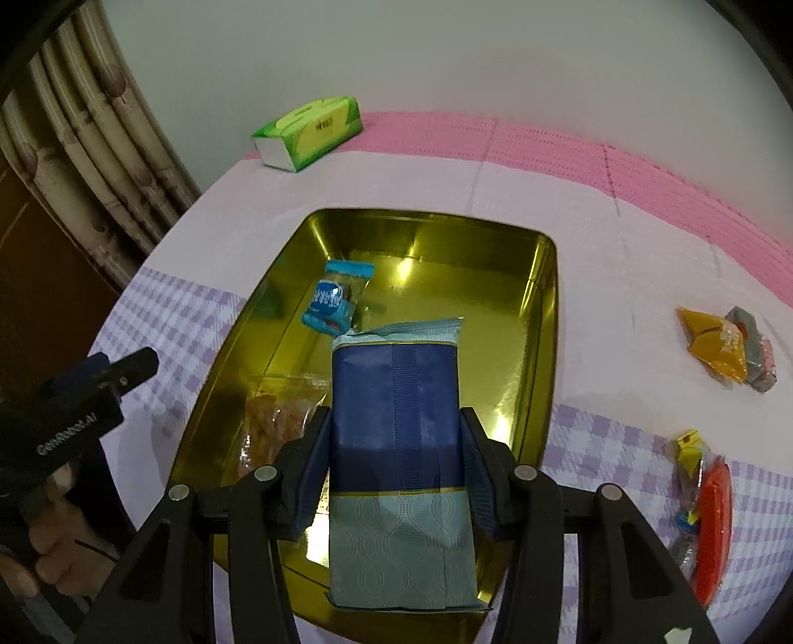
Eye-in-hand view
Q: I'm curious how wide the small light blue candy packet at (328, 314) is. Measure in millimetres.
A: 30 millimetres wide.
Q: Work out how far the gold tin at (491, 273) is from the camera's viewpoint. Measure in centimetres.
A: 21.0 centimetres, roughly.
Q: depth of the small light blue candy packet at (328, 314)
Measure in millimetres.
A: The depth is 195 millimetres.
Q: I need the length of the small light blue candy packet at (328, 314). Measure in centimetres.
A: About 5.3 centimetres, I think.
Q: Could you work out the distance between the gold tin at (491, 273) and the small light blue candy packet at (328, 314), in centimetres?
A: Close to 11.8 centimetres.
